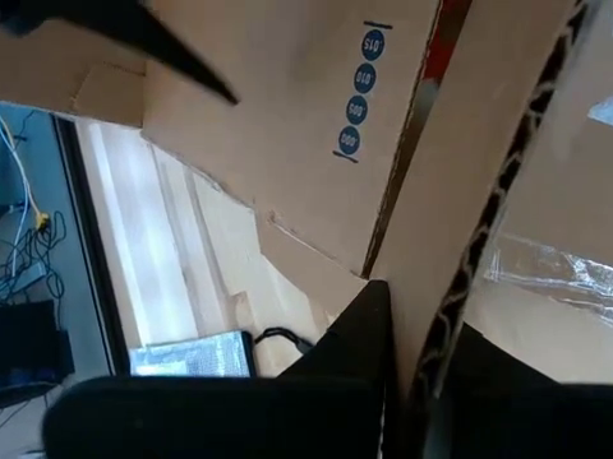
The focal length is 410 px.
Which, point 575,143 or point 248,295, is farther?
point 248,295

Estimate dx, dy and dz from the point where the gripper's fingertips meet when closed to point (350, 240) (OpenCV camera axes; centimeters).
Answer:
(-0.5, -1.6, 4.6)

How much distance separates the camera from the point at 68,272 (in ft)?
7.241

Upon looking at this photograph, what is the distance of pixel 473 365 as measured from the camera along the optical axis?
0.061m

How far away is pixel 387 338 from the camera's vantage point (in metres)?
0.076

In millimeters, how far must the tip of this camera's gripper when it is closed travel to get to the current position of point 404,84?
70

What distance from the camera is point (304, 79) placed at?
0.164 metres

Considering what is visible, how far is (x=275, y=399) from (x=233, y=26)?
0.639ft

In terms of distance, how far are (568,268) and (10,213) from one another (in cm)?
288.5

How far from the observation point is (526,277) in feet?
0.831

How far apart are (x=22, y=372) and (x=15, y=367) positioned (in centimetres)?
3.7

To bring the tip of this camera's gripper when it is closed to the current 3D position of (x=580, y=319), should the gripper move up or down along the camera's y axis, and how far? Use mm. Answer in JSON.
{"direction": "down", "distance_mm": 38}

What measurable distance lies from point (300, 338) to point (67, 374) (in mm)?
2276

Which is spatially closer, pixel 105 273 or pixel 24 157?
pixel 105 273

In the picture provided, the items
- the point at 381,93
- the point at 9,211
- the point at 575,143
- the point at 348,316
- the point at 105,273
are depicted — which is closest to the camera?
the point at 348,316

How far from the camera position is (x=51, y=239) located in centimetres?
229.1

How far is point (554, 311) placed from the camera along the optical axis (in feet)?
0.842

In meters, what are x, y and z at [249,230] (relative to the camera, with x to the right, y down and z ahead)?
(-0.054, 0.001, 0.414)

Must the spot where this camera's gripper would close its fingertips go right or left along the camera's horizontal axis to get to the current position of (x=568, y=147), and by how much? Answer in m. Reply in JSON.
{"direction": "right", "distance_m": 0.138}

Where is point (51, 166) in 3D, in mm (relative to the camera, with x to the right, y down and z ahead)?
(-1315, -329, 2294)

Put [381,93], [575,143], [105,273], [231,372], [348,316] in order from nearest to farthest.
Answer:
[348,316] < [381,93] < [575,143] < [231,372] < [105,273]

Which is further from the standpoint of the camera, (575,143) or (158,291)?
(158,291)

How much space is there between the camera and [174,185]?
482 mm

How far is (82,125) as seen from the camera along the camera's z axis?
1.963 feet

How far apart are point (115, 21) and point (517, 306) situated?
27.3 centimetres

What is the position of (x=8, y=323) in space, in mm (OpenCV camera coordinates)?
(-1416, 451, 2122)

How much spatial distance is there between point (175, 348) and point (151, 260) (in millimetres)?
110
